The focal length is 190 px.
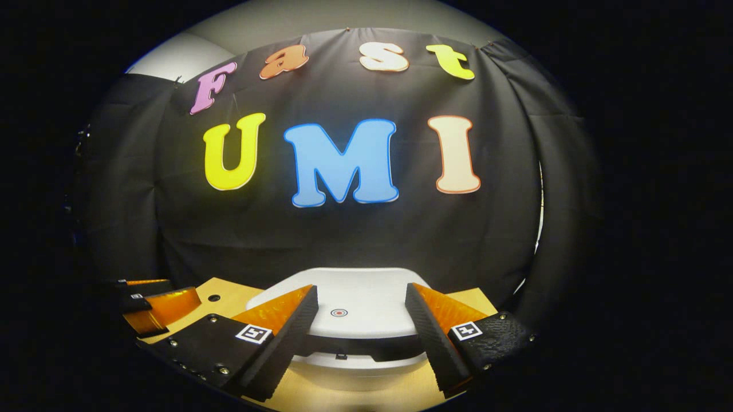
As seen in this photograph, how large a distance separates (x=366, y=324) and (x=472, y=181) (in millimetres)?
586

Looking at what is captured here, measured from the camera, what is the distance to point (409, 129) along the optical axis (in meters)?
0.506

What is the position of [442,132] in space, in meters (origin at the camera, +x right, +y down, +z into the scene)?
(0.251, -0.287, 0.504)

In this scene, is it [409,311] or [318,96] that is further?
[318,96]

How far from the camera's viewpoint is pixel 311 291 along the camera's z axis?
13.9cm

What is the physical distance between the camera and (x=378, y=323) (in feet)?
0.406

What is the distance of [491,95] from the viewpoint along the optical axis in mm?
457

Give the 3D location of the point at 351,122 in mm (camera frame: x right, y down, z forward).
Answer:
(-39, -306, 499)

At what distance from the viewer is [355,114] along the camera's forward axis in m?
0.494

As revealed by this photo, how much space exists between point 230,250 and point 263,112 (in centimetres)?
59.5

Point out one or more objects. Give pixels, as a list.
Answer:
- bin [343,366]

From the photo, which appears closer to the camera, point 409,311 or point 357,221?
point 409,311

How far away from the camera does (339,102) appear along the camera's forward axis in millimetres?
484

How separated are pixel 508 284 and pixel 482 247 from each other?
309mm

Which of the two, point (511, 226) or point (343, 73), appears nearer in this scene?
point (343, 73)

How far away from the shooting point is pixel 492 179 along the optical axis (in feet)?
1.728

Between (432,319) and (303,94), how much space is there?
2.263ft

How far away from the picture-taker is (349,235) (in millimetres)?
565
